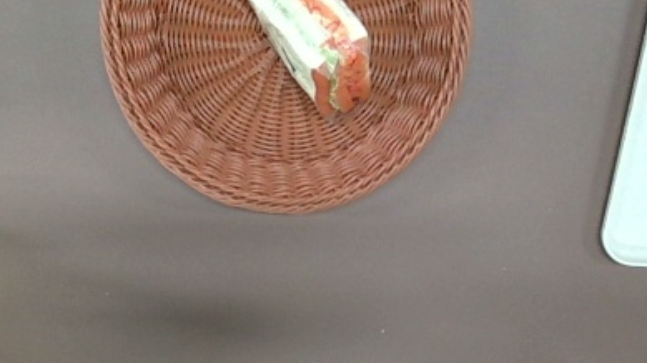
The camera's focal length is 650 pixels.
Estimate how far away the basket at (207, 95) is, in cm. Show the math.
Real span ≈ 29.1 cm
Edges: (102, 33), (469, 33)
Apparent span = 469 − 102 = 367 px
Depth = focal length × real span / apparent span = 650 × 29.1 / 367 = 51.5 cm
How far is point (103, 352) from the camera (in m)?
0.649
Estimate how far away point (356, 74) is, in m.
0.486
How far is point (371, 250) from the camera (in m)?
0.620
